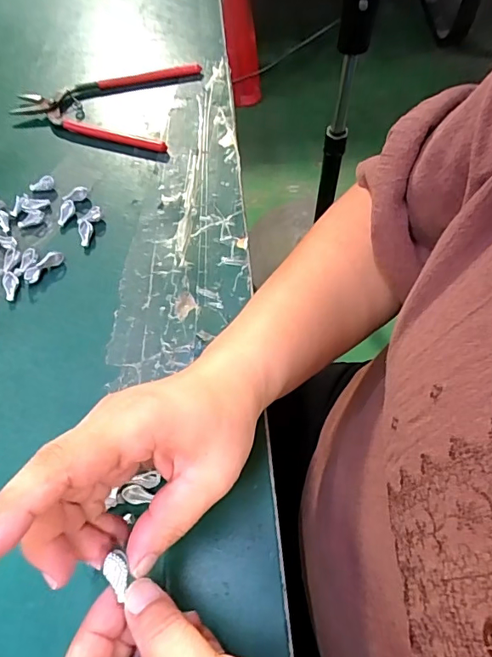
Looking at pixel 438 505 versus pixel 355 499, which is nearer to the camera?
pixel 438 505

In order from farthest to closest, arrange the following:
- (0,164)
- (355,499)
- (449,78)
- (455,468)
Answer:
(449,78)
(0,164)
(355,499)
(455,468)

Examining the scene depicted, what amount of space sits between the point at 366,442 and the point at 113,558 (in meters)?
0.170

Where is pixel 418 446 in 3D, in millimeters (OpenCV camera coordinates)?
(78, 54, 213)

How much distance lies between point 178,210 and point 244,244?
62mm

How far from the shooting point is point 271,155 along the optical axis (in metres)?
1.532

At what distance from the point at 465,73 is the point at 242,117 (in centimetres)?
82.1

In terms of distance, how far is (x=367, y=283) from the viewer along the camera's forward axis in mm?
303

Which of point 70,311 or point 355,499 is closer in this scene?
point 355,499

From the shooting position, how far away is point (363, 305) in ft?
0.991

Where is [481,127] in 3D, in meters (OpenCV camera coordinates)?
(0.111, -0.095, 0.227)

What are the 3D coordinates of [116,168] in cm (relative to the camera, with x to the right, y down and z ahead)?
(-10.8, -13.4, 39.7)

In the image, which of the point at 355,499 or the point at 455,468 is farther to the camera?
the point at 355,499

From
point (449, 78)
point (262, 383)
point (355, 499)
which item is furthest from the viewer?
point (449, 78)

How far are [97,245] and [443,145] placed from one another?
24.5 centimetres

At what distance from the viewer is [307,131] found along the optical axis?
58.58 inches

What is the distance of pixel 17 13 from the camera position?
500 mm

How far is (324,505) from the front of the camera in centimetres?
33.0

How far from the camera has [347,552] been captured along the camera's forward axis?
0.937 feet

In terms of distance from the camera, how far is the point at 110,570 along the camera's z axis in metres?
0.200

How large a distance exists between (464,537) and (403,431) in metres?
0.054

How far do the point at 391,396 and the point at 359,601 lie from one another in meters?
0.127

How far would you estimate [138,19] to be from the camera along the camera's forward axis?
1.573 ft
